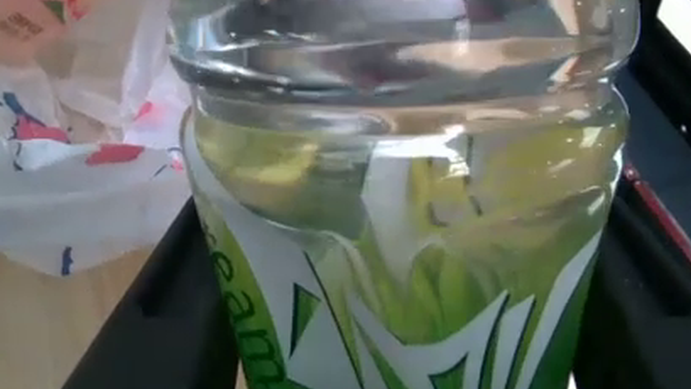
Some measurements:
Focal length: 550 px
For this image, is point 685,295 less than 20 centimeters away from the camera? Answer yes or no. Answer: Yes.
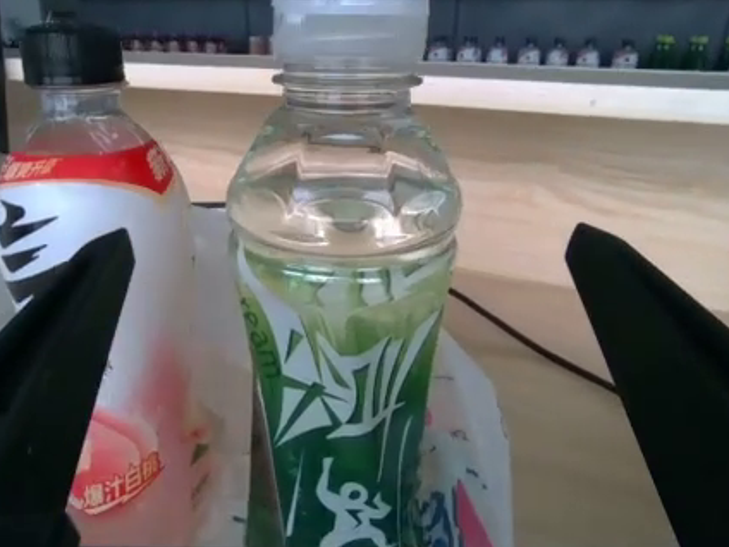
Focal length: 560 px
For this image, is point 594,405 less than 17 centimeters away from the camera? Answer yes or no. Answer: No.
